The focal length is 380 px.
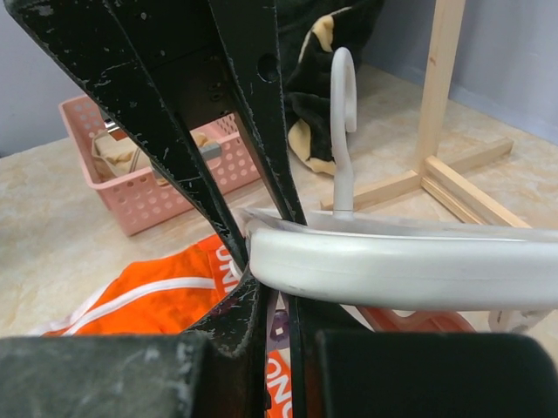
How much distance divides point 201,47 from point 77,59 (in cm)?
4.7

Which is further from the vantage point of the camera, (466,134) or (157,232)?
(466,134)

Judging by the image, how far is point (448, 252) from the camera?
0.074m

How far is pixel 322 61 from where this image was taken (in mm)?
490

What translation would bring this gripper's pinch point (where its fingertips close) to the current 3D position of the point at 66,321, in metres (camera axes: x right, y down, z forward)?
(-0.202, 0.085, 0.211)

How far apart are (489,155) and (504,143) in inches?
1.13

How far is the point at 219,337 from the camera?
7.3 centimetres

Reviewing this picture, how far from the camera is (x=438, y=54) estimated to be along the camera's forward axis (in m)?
0.352

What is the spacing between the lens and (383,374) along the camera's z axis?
0.103 feet

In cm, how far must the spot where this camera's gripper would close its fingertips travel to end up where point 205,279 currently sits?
21.7

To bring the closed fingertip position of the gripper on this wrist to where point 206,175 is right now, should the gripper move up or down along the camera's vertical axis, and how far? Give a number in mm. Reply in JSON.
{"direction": "up", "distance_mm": 33}

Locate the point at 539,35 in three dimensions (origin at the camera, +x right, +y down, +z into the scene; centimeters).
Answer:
(36.0, -24.1, 50.2)

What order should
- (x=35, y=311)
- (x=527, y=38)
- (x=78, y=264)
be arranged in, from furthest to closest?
(x=527, y=38) → (x=78, y=264) → (x=35, y=311)

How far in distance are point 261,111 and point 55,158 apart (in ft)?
2.030

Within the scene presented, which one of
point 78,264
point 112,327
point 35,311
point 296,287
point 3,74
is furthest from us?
point 3,74

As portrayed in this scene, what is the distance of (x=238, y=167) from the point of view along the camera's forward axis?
48.2 cm

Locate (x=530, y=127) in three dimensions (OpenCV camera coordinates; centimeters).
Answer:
(37.6, -12.2, 54.3)

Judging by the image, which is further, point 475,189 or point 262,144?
point 475,189

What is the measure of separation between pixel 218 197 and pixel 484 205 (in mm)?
331

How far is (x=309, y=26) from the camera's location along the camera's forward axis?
48.1 centimetres

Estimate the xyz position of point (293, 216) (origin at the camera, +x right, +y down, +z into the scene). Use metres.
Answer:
(0.006, 0.003, 0.149)

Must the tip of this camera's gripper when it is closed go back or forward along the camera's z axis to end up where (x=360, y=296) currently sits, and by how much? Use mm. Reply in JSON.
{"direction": "back", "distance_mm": 70}

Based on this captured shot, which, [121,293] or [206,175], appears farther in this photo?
[121,293]

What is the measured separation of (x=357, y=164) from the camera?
1.697 ft

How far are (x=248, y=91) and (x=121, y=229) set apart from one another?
0.371m

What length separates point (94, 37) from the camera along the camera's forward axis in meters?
0.100

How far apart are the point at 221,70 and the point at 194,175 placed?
4.7 centimetres
